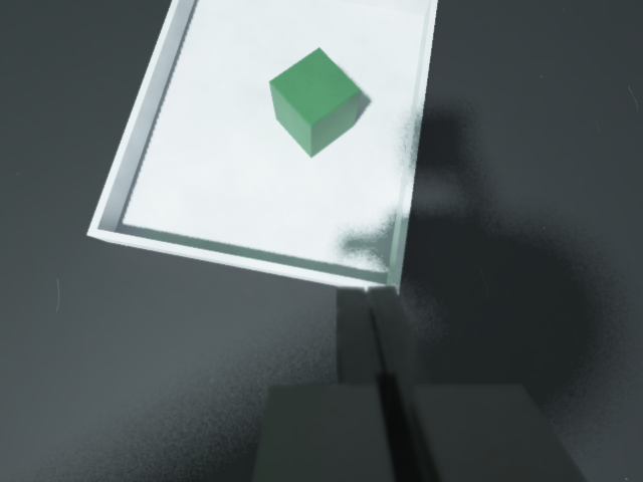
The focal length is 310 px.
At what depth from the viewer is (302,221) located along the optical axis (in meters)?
0.184

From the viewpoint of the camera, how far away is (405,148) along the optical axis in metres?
0.196

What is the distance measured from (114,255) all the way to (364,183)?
153 millimetres

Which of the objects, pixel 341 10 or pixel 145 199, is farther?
pixel 341 10

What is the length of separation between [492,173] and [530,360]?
113 millimetres

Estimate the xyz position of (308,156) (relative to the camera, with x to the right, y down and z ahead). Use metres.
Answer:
(-0.008, -0.053, 0.193)

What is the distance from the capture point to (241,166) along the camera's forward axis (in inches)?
7.50

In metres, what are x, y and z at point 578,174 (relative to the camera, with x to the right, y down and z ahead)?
(0.164, -0.043, 0.199)

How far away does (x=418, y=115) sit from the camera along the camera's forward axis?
185 mm

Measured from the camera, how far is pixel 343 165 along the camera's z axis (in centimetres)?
19.3

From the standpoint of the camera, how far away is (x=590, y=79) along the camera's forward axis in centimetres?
21.5

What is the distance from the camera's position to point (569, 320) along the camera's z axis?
0.179 m

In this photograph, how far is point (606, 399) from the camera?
17.0cm

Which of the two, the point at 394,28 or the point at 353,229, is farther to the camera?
the point at 394,28

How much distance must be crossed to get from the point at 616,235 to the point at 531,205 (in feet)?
0.176

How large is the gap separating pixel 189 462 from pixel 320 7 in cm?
29.1

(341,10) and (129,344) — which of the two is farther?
(341,10)
